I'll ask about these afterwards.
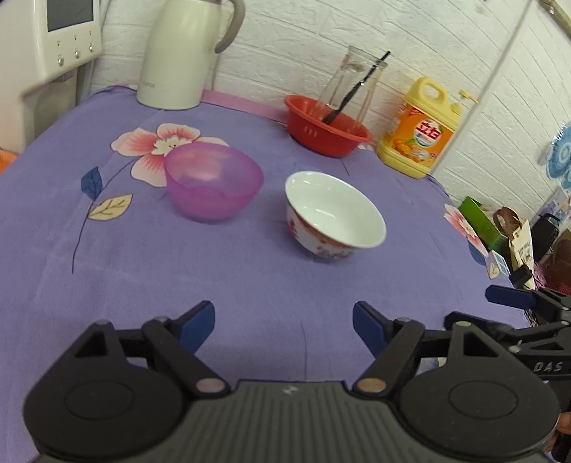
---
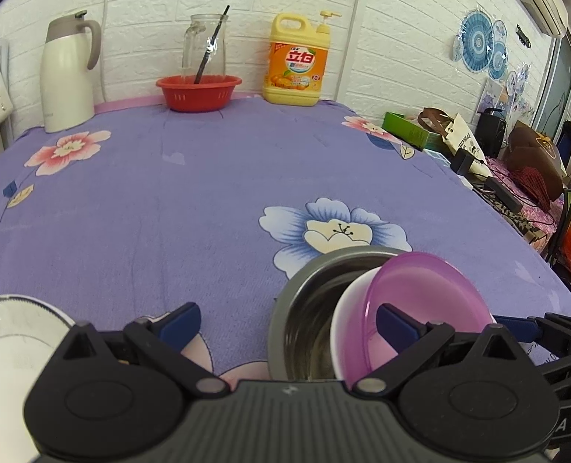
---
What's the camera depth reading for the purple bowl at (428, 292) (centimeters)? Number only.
14.9
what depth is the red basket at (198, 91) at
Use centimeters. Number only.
45.2
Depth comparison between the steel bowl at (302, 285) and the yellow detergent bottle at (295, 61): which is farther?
yellow detergent bottle
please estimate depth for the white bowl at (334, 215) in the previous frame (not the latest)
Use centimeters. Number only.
31.7
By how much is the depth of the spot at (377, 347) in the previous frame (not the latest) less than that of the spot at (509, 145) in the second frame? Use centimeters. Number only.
91.5
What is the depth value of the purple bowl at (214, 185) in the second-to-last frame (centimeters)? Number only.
30.5
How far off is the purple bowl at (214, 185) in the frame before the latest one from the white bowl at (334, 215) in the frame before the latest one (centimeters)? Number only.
14.3
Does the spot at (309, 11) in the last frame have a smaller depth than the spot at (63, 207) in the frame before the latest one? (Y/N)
N
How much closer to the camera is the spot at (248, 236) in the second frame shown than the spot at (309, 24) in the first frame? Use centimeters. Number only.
22.1
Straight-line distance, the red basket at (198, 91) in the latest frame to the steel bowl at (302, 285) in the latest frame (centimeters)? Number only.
45.9
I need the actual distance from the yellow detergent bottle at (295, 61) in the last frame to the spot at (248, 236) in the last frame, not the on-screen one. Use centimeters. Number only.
51.6
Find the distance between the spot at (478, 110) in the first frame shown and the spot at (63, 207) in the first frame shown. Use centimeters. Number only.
92.5
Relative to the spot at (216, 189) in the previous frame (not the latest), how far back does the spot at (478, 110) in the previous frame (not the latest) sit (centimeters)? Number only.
29.1
